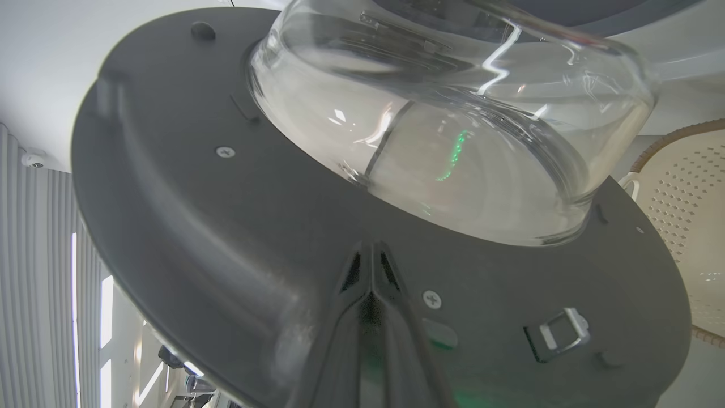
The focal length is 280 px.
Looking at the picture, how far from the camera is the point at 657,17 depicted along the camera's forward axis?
231 millimetres

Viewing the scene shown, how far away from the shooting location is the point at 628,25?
0.825 feet
